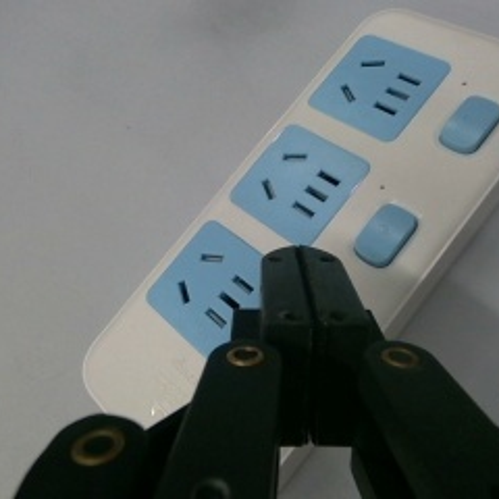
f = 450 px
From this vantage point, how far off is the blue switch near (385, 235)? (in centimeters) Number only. 12.6
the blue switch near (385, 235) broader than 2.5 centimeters no
